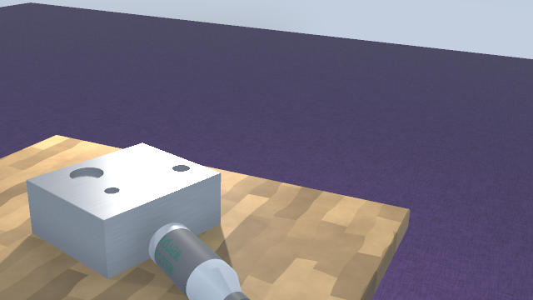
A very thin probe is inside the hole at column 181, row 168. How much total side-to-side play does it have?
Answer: approximately 2cm
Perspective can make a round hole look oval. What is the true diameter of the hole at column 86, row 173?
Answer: approximately 4cm
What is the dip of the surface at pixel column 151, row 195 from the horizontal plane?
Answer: approximately 1 deg
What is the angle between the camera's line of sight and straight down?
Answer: approximately 69 deg
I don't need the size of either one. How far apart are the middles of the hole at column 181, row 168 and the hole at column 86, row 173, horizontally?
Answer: approximately 11cm
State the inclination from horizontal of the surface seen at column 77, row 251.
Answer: approximately 90 deg
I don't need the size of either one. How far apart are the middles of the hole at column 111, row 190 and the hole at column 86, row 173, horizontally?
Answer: approximately 6cm
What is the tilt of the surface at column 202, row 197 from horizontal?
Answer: approximately 90 deg
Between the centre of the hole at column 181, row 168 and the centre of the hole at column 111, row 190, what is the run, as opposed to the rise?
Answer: approximately 10cm
